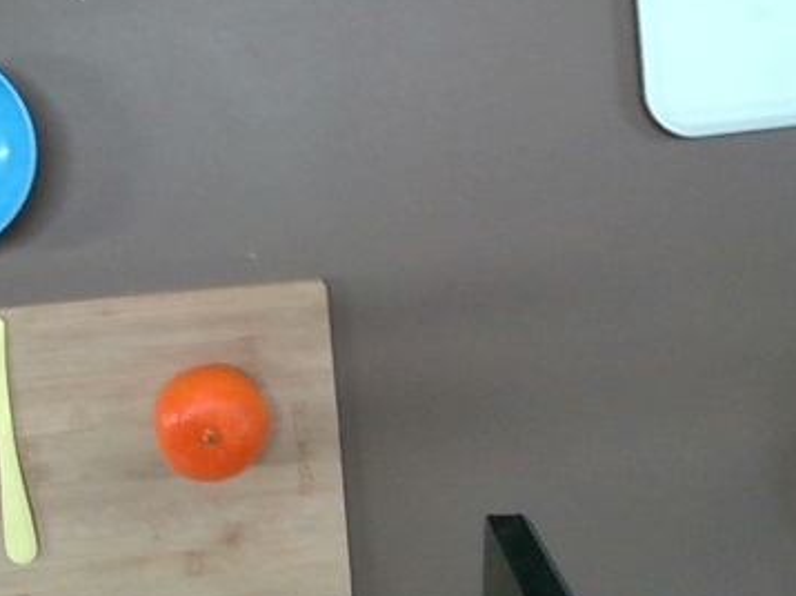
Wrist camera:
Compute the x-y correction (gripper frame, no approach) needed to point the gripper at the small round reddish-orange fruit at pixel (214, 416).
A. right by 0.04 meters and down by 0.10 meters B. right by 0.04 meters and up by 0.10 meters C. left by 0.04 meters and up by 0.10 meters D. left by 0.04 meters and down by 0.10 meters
D
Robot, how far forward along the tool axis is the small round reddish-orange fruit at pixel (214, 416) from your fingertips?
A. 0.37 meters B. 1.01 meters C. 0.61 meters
A
